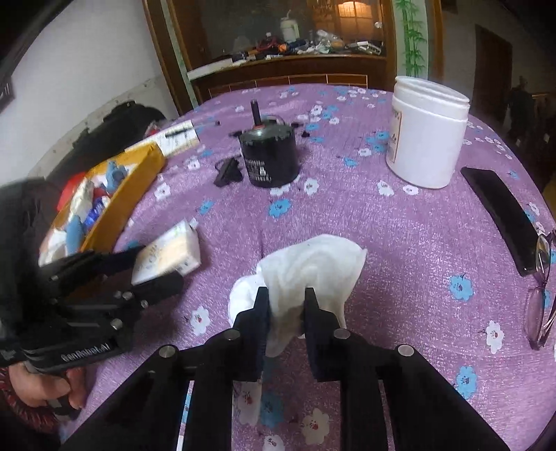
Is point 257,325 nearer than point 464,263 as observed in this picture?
Yes

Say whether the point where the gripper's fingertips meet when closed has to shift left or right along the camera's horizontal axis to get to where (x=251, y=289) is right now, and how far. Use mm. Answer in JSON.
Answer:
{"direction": "left", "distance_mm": 21}

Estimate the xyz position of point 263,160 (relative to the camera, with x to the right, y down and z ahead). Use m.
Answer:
(-0.020, -0.075, 0.196)

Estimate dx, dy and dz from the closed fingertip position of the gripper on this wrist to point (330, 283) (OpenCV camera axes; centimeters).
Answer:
(2.8, -0.9, 0.0)

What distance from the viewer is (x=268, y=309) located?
0.342 feet

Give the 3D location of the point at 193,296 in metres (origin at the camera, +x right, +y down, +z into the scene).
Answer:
(-0.070, 0.045, 0.153)

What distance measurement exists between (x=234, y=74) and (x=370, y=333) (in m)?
1.359

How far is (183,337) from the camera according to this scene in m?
0.132

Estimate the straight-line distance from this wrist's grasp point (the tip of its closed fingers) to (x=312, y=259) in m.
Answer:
0.030

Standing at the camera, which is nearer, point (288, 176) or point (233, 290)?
point (233, 290)

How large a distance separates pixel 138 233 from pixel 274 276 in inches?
7.43

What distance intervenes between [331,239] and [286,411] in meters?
0.116

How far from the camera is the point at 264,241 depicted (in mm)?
175

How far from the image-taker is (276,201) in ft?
0.667

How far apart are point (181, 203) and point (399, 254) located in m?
0.234

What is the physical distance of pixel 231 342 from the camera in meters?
0.073

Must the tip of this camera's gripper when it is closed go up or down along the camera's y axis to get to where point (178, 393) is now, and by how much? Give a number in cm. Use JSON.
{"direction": "down", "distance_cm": 1.8}

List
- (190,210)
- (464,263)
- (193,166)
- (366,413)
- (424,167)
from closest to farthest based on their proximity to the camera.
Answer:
1. (366,413)
2. (464,263)
3. (424,167)
4. (190,210)
5. (193,166)

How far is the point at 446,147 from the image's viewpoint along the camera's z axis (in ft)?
0.475

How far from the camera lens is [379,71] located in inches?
28.35

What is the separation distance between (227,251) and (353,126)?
0.902 ft

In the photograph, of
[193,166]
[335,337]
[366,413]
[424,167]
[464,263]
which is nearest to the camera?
[366,413]

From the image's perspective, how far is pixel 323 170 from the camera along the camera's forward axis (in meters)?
0.220

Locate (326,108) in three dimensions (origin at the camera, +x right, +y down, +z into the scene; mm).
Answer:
(84, -255, 355)

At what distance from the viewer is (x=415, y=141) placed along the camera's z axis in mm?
158

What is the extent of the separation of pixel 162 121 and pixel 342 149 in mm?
1216

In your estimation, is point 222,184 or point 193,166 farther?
point 193,166
